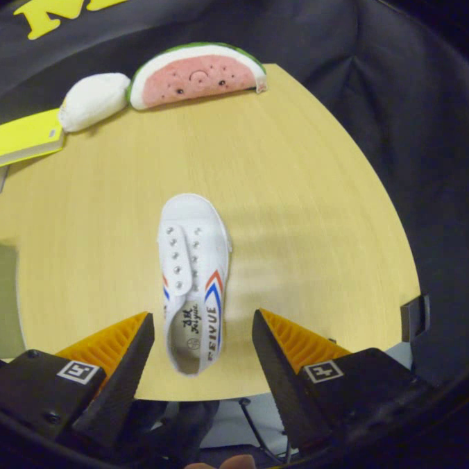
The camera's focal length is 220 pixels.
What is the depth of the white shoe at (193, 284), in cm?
21.3
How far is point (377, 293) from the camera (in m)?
0.18
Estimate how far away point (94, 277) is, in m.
0.26
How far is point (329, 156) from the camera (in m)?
0.27
